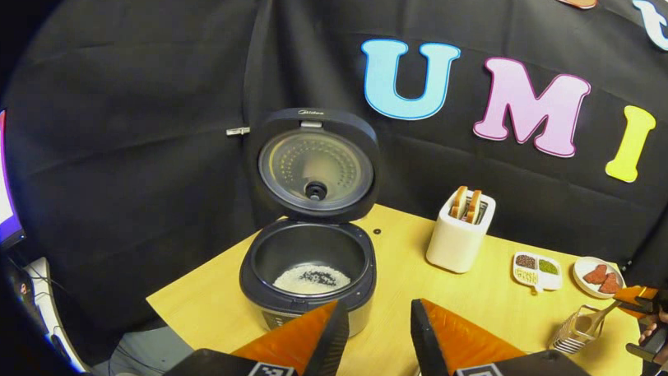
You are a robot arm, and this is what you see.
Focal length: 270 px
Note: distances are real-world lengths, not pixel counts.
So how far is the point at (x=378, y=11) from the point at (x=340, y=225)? 80.5 cm
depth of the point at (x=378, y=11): 71.7 cm
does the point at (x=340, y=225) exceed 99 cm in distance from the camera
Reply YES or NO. NO
